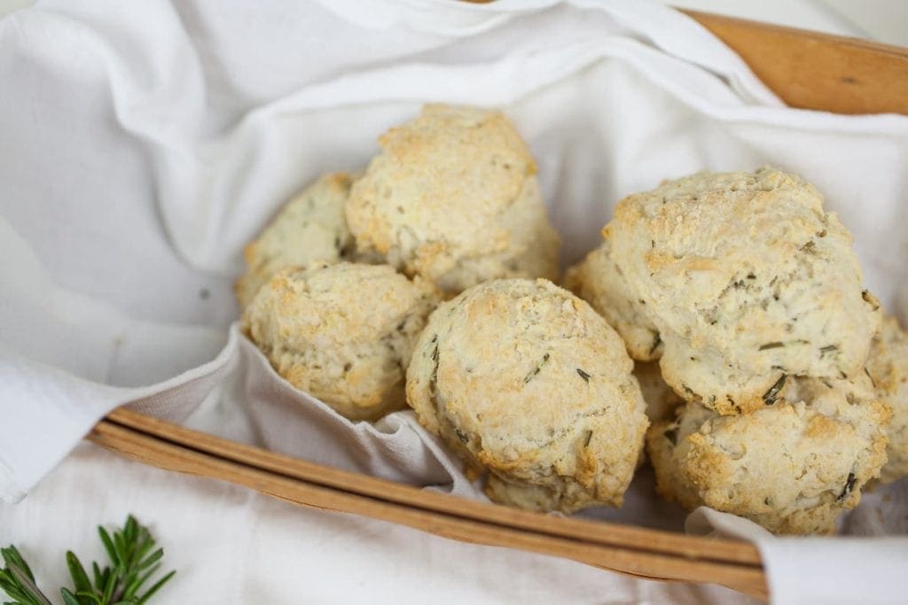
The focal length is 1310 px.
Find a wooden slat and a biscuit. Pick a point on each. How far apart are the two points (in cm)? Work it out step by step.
Wooden slat: at (440, 499), depth ~ 30.8 cm
Biscuit: at (745, 285), depth ~ 33.2 cm
Gap across the image ~ 9.3 cm
Depth gap = 33.2 - 30.8 = 2.4 cm
Total distance = sqrt(gap across the image**2 + depth gap**2) = sqrt(9.3**2 + 2.4**2) = 9.6 cm
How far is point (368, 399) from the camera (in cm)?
37.3
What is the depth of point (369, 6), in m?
0.41
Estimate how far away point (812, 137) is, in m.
0.40
